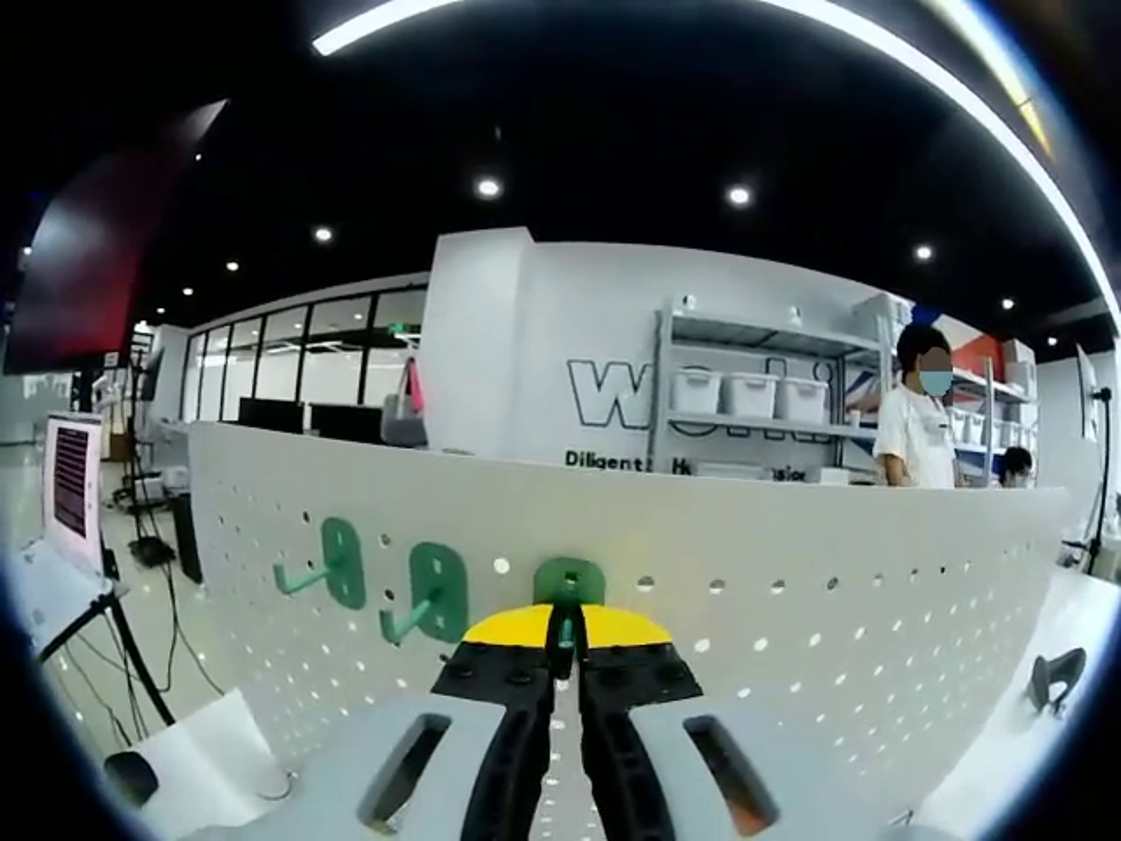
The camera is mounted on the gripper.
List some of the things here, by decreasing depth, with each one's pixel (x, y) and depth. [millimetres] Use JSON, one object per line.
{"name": "black office monitor", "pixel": [358, 424], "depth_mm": 3084}
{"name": "metal shelving rack", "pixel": [675, 328], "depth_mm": 2094}
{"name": "white storage bin", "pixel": [692, 391], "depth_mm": 1930}
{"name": "white storage bin", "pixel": [745, 395], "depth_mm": 1869}
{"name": "black office monitor", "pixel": [253, 412], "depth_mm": 1868}
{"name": "white storage bin", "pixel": [797, 400], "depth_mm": 1792}
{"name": "green plastic hook", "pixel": [342, 566], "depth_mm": 139}

